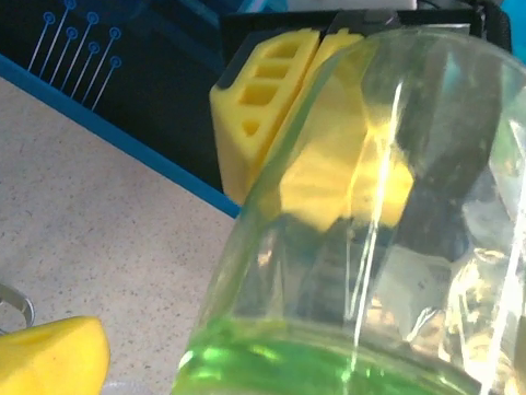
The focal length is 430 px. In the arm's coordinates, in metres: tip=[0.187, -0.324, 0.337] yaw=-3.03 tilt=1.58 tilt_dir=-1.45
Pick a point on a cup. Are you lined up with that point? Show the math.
Cup: pixel (399, 253)
Going straight down, the gripper lands at: (317, 342)
Gap right in the picture: about -0.006 m, ignoring height (the point only appears right of the landing spot because of the viewpoint)
Gap up in the picture: about -0.009 m, ignoring height (the point only appears above the landing spot because of the viewpoint)
Picture right, in the arm's axes = (cos(yaw), sin(yaw)) = (cos(-3.03), sin(-3.03)) = (-0.994, -0.111)
Picture up, in the arm's axes = (-sin(yaw), cos(yaw)) = (0.111, -0.994)
Move = gap right * picture right + gap up * picture up = -0.006 * (-0.994, -0.111) + (-0.009) * (0.111, -0.994) = (0.005, 0.010) m
Goal = tip + move = (0.187, -0.324) + (0.005, 0.010) = (0.192, -0.314) m
Length of the move = sqrt(0.005^2 + 0.010^2) = 0.011 m
Lined up (within 0.02 m)? 0.011 < 0.02, so yes
